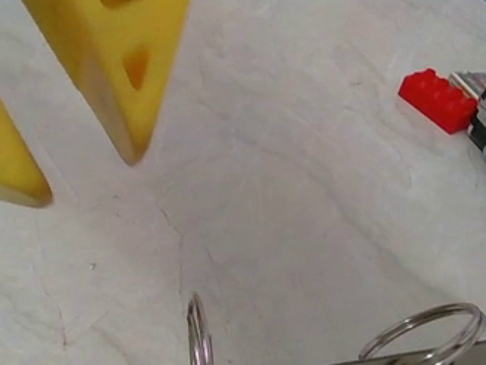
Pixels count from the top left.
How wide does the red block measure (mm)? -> Probably around 34 millimeters.
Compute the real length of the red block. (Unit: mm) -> Somewhere around 64 millimeters.
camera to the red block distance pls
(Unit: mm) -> It's roughly 490 millimeters from the lens.
